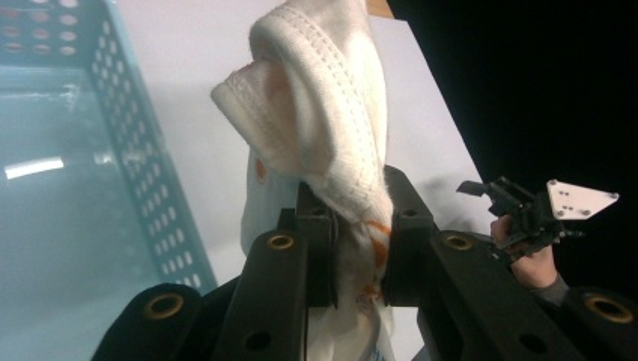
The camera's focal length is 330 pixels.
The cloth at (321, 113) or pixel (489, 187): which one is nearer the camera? That would be the cloth at (321, 113).
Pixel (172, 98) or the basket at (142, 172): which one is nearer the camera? That would be the basket at (142, 172).
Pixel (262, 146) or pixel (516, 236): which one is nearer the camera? That would be pixel (262, 146).
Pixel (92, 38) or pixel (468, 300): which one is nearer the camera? That would be pixel (468, 300).
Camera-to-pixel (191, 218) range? Looks like 7.9 inches.
